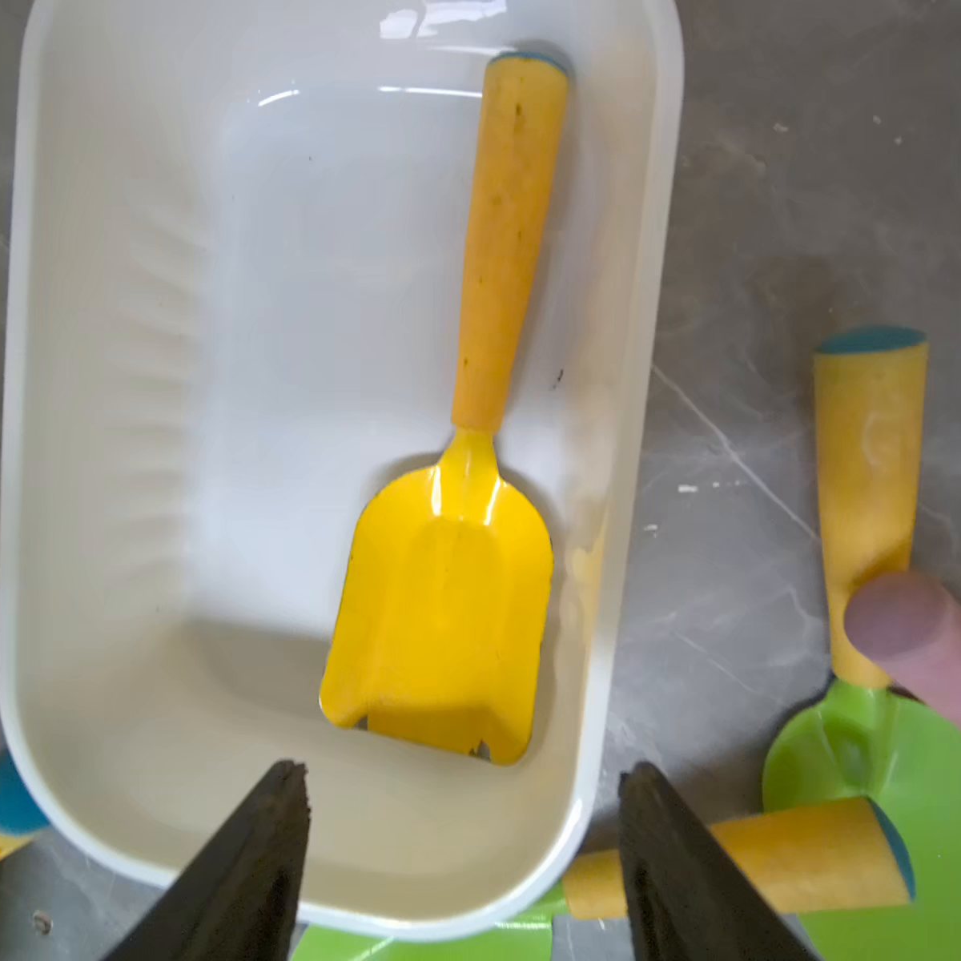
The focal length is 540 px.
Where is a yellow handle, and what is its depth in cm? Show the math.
Location: (525, 82)
Edge pixels: (467, 238), (539, 249)
Size in the image = √((539 − 467)² + (249 − 238)²) = 73 px
True size ≈ 2.2 cm
Distance = focal length × true size / size in the image = 540 × 2.2 / 73 = 16.3 cm
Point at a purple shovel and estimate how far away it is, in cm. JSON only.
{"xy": [910, 625], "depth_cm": 14.0}
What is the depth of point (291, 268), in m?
0.20
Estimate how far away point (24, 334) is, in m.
0.14
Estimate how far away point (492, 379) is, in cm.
17.4
